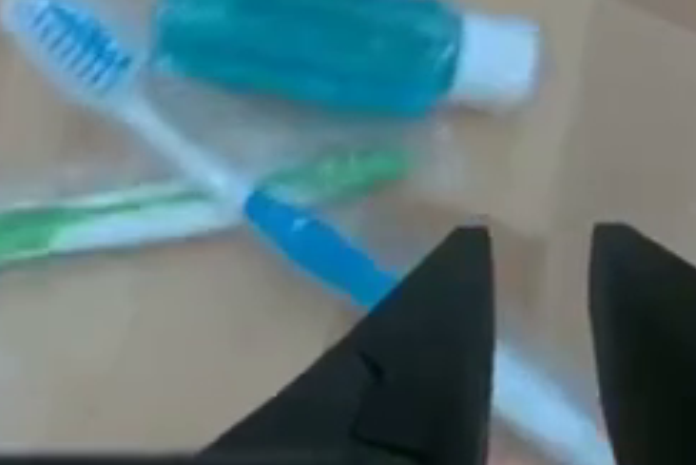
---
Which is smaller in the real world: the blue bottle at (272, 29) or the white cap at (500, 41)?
white cap
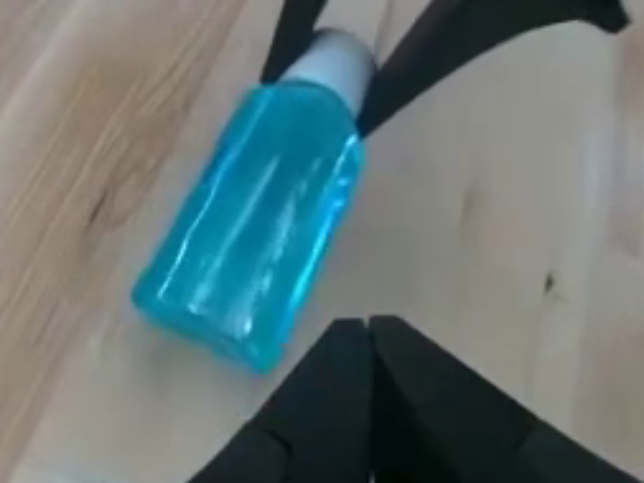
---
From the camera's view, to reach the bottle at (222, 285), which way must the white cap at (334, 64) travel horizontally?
left
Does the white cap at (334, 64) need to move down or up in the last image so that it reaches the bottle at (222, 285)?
down
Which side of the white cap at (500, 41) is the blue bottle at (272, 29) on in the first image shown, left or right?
left
